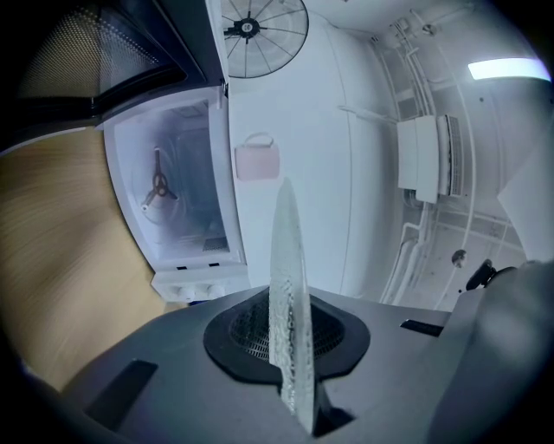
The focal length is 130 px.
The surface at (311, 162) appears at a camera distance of 45.4 inches.
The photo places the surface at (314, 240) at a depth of 53.7 inches.
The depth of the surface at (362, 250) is 65.3 inches.
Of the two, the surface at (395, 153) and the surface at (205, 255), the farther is the surface at (395, 153).
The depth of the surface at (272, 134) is 39.5 inches.
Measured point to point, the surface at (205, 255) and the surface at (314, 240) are 48.9 inches apart.
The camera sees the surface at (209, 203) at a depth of 17.8 inches.
